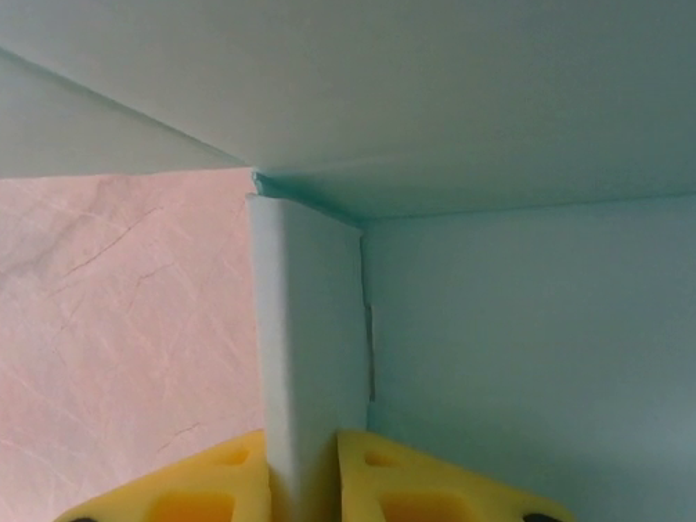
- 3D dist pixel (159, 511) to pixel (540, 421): 6 cm
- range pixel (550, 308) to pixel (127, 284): 11 cm
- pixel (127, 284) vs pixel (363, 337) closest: pixel (363, 337)
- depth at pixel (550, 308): 10 cm
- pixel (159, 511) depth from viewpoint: 7 cm
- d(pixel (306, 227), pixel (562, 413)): 6 cm
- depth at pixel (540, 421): 10 cm
